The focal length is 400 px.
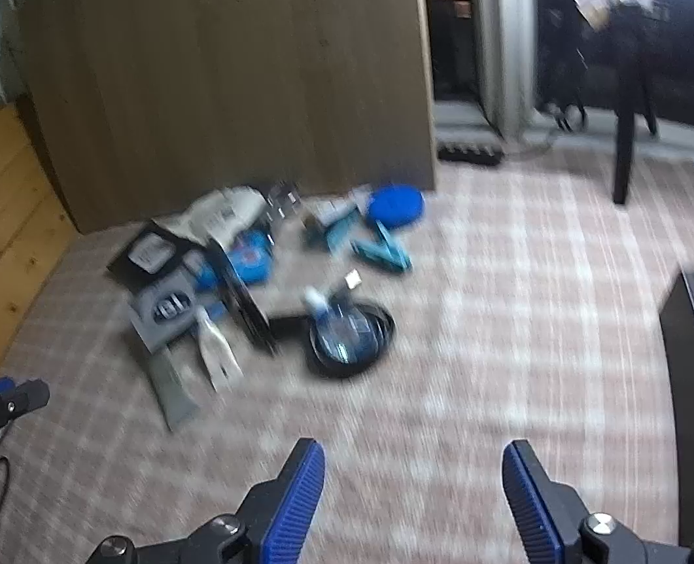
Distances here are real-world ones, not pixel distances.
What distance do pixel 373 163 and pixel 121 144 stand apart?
1.008 ft

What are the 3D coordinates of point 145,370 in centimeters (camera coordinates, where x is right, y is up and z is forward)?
(-15.8, -6.1, 27.9)

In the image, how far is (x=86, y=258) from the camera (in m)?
0.448

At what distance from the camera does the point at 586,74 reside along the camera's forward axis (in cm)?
35.1

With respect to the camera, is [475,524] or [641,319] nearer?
[475,524]

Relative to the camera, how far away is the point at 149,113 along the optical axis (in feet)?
1.219

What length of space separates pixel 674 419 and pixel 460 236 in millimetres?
190

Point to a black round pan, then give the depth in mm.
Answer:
(352, 338), 244 mm

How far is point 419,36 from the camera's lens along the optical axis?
26.6 cm

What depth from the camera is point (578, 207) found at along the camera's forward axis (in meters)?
0.278

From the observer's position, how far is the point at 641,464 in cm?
14.4

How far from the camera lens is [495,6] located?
1.003ft

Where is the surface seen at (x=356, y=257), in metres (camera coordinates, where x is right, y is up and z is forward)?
(0.006, 0.018, 0.294)

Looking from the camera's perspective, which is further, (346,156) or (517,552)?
(346,156)

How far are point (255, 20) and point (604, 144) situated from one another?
1.152 ft

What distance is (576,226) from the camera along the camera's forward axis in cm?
26.4

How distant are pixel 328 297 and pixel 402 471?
5.12 inches

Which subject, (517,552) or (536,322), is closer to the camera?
(517,552)
